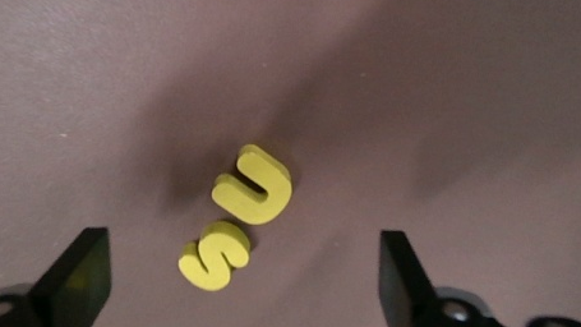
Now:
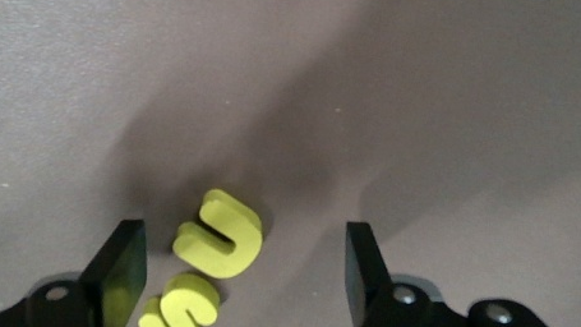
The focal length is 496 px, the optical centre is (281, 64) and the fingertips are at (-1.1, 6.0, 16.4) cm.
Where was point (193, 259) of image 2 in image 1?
[229, 206]
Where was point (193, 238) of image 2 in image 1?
[229, 187]
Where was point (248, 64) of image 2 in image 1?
[283, 31]
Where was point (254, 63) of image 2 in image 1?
[289, 31]
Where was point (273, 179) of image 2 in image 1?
[303, 137]
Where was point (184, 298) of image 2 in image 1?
[219, 242]
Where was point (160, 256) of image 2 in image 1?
[198, 203]
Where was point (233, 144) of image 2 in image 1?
[267, 103]
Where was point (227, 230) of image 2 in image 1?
[260, 180]
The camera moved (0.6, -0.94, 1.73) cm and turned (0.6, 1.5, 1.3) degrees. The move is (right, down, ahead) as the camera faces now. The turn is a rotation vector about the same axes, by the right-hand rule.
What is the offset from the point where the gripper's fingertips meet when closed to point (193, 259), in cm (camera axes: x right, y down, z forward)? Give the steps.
In image 1: (229, 206)
Lens distortion: small
Without the rotation = (229, 206) rotated by (-0.6, -1.5, -1.3) degrees = (219, 213)
Parallax in y = 213 - 259 = -46 px
Pixels from centre = 213 - 64 = 149 px
Depth = (focal length * move down - pixels from centre * move ahead) / parallax = (496 * (-0.94) - 149 * 1.73) / (-46) = (-466.24 - 257.77) / (-46) = -724.01 / (-46) = 15.7 cm
Right of the camera = (x - centre x) * depth / focal length = (193 - 281) * 15.7 / 496 = -2.8 cm
Down from the camera = (y - centre y) * depth / focal length = (259 - 64) * 15.7 / 496 = 6.2 cm
Offset = (right, down, depth) - fingertips = (-2.8, 6.2, 15.7) - (-1.1, 6.0, 16.4) = (-1.7, 0.2, -0.7) cm
Between the fingers? yes
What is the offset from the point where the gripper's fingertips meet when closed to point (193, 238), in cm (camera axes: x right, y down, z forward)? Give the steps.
In image 1: (229, 187)
Lens distortion: small
Without the rotation = (229, 187) rotated by (-0.6, -1.5, -1.3) degrees = (219, 194)
Parallax in y = 194 - 238 = -44 px
Pixels from centre = 194 - 64 = 130 px
Depth = (focal length * move down - pixels from centre * move ahead) / parallax = (496 * (-0.94) - 130 * 1.73) / (-44) = (-466.24 - 224.9) / (-44) = -691.14 / (-44) = 15.7 cm
Right of the camera = (x - centre x) * depth / focal length = (193 - 281) * 15.7 / 496 = -2.8 cm
Down from the camera = (y - centre y) * depth / focal length = (238 - 64) * 15.7 / 496 = 5.5 cm
Offset = (right, down, depth) - fingertips = (-2.8, 5.5, 15.7) - (-1.1, 6.0, 16.4) = (-1.7, -0.5, -0.7) cm
Between the fingers? yes
